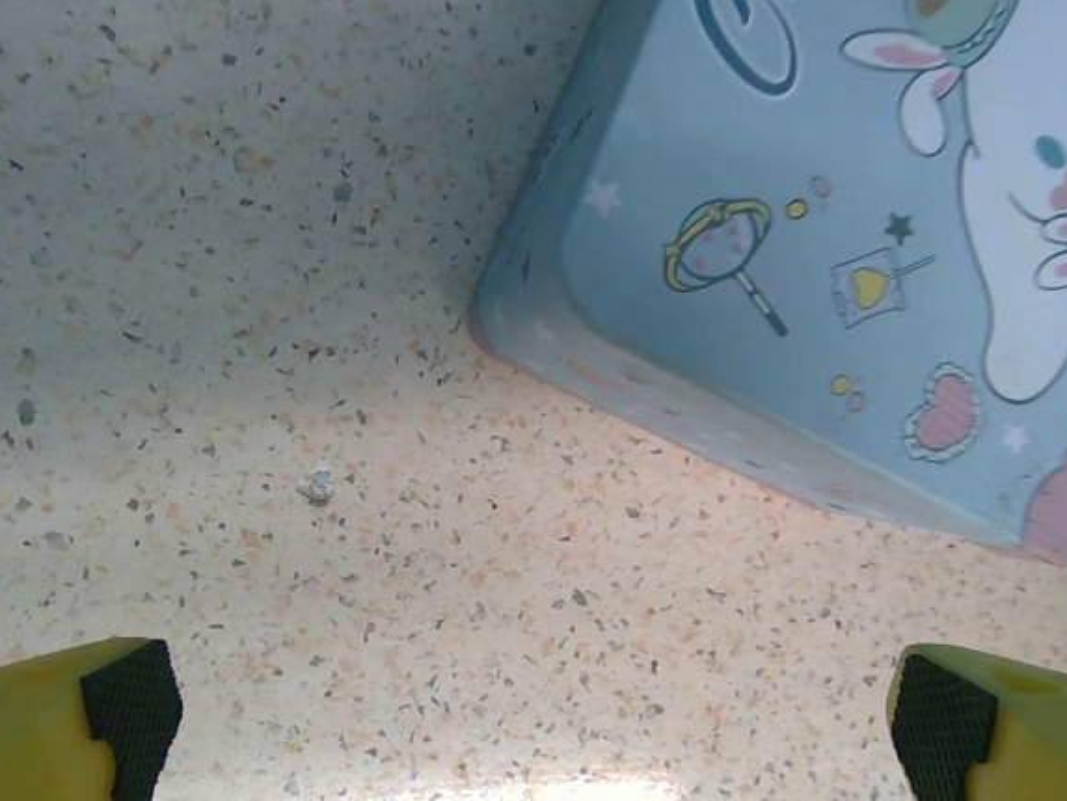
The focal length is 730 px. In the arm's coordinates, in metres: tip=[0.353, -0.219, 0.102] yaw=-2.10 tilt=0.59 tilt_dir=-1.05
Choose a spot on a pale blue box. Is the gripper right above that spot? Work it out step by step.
Pale blue box: at (805, 244)
Going straight down, the gripper lands at: (415, 563)
Error right in the image ≈ 0.052 m
Error up in the image ≈ 0.063 m
Image right, in the arm's axes = (cos(yaw), sin(yaw)) = (cos(-2.10), sin(-2.10)) = (-0.505, -0.863)
Image up, in the arm's axes = (-sin(yaw), cos(yaw)) = (0.863, -0.505)
Move = error right × image right + error up × image up = 0.052 × (-0.505, -0.863) + 0.063 × (0.863, -0.505) = (0.028, -0.077) m
Goal = tip + move = (0.353, -0.219) + (0.028, -0.077) = (0.381, -0.296) m
Distance to move = √(0.028² + (-0.077)²) = 0.082 m
Lined up (within 0.02 m)? 0.082 ≥ 0.02, so no
